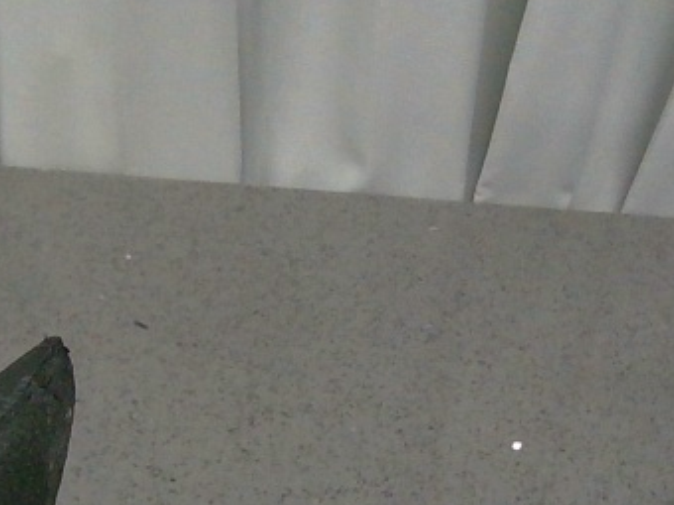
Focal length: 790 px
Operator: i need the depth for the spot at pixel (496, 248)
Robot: 0.609 m
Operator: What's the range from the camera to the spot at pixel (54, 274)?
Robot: 0.549 m
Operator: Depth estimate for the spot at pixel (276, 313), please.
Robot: 0.531 m
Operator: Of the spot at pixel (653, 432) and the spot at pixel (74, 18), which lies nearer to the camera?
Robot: The spot at pixel (653, 432)
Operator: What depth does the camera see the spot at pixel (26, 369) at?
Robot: 0.088 m
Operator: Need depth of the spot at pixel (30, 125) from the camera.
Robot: 0.646 m
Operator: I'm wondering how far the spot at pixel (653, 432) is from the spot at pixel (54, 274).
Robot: 0.402 m
